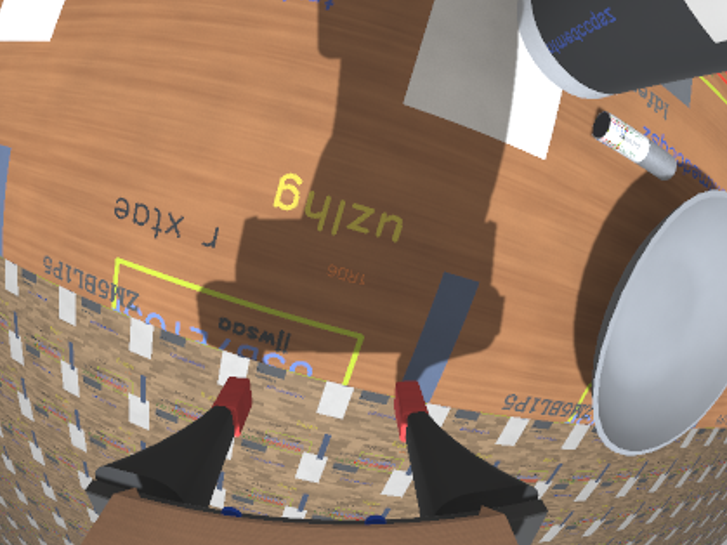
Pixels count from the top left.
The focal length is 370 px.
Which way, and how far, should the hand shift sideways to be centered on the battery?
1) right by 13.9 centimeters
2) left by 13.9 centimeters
1
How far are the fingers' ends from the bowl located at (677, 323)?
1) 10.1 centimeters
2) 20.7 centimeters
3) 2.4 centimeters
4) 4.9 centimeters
2
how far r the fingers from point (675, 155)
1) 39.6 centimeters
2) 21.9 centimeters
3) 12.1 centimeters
2
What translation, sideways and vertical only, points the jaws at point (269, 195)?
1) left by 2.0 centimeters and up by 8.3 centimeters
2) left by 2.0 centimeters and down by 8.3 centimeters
1
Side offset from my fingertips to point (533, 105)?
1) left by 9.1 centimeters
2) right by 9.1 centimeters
2
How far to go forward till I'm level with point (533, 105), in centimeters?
1.1 centimeters
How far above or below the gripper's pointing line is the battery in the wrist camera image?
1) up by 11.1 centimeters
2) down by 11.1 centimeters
1
